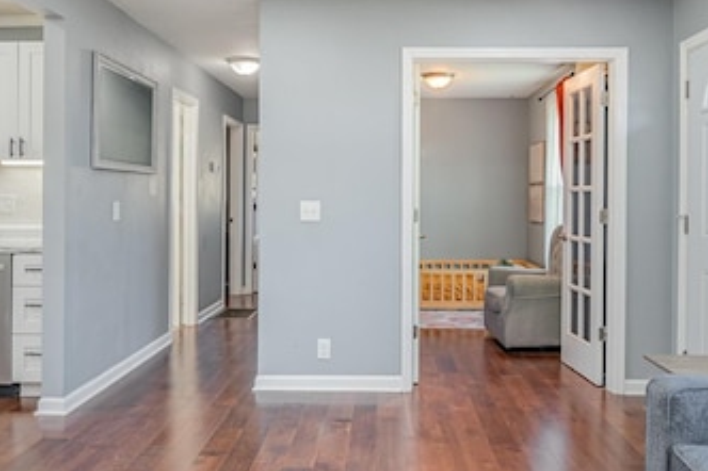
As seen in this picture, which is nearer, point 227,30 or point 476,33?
point 476,33

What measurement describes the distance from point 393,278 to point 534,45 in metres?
1.67

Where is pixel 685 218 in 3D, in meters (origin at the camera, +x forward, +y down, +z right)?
(3.87, -0.10, 1.91)

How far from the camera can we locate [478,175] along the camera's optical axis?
827 centimetres

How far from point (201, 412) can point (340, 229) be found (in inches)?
52.1

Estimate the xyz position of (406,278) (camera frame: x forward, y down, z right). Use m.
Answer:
(4.17, 0.26, 0.32)

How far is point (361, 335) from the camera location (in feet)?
13.8

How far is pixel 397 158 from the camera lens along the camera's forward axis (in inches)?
164

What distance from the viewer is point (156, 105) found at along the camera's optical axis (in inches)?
204

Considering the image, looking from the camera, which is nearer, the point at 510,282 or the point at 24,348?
the point at 24,348

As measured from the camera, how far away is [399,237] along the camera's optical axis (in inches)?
164

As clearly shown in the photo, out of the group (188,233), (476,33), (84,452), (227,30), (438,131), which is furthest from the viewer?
(438,131)

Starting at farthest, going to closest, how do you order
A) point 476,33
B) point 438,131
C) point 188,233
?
point 438,131 > point 188,233 > point 476,33

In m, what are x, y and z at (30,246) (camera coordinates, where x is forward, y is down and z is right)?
(4.18, 0.06, -1.96)

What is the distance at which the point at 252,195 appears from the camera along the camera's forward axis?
8.13 m

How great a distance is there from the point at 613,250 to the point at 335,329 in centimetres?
178

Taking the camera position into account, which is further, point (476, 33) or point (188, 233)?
point (188, 233)

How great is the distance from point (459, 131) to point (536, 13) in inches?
164

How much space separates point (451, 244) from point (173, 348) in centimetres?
395

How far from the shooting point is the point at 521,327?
17.4ft

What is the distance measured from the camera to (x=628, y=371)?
13.7 ft

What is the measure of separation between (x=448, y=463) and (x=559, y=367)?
2.09 m

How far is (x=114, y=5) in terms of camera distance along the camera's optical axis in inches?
172
